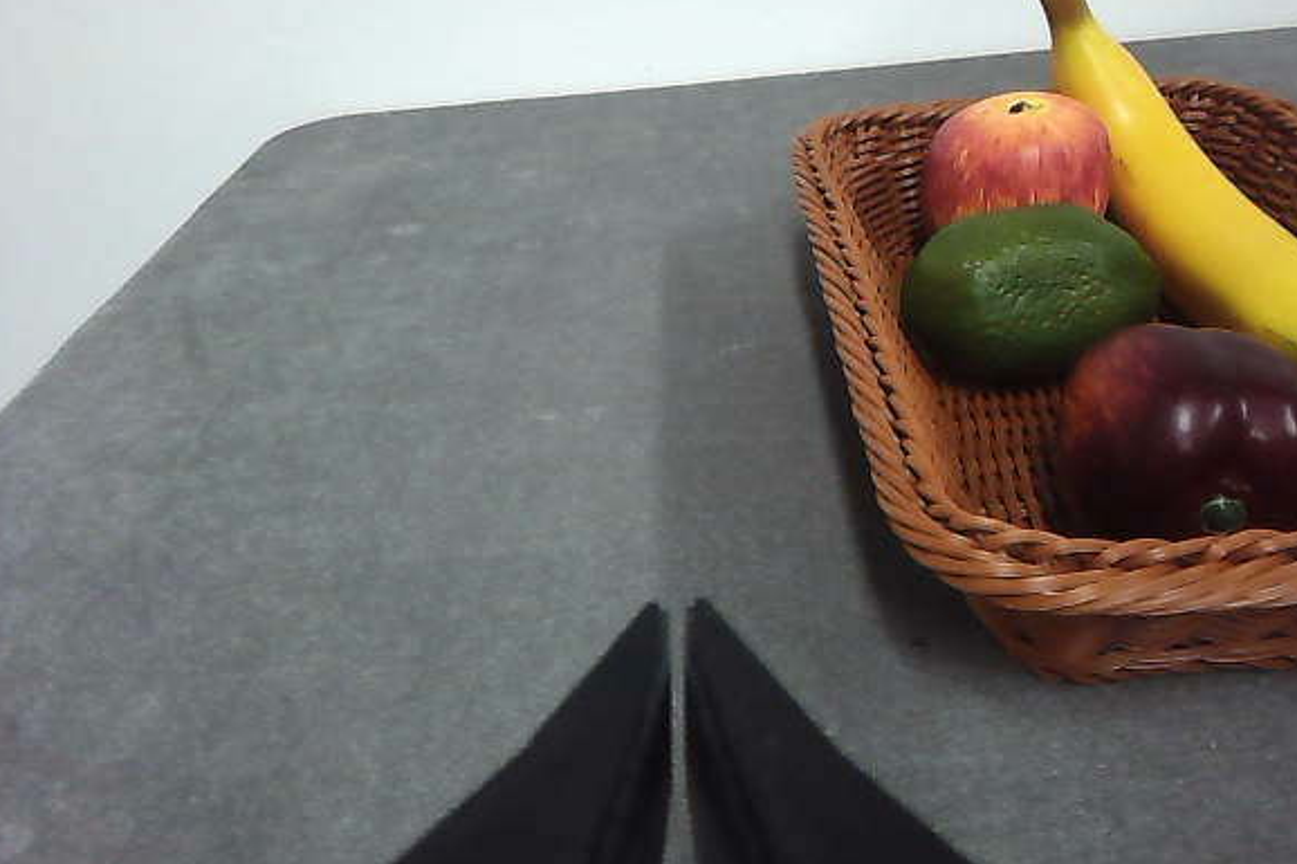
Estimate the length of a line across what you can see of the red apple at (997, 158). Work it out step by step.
Real size ≈ 6.4 cm
Edge pixels: (926, 164), (1109, 149)
Size in the image = √((1109 − 926)² + (164 − 149)²) = 184 px
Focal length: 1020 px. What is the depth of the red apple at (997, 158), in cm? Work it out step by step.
Depth = focal length × real size / size in the image = 1020 × 6.4 / 184 = 35.5 cm
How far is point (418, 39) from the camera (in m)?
0.685
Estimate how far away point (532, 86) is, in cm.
70.5
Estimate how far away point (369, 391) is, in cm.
39.7
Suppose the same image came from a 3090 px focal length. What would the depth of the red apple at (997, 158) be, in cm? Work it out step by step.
Depth = focal length × real size / size in the image = 3090 × 6.4 / 184 = 107.5 cm
